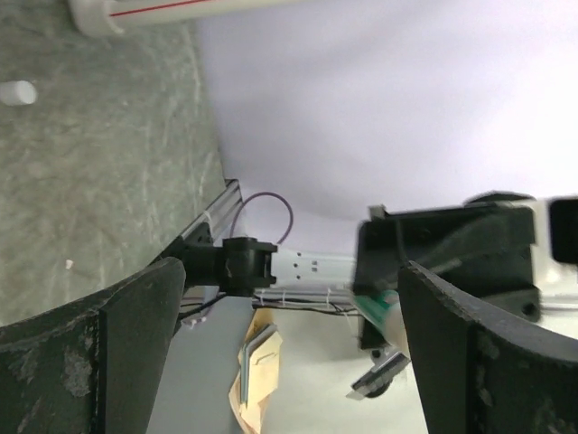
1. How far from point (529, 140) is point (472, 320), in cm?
That's roughly 79.2 cm.
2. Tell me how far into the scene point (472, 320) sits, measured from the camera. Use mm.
84 mm.
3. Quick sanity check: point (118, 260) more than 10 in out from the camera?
yes
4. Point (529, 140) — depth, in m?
About 0.730 m.
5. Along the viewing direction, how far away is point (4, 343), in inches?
It's about 2.8 in away.
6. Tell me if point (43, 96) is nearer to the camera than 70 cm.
yes
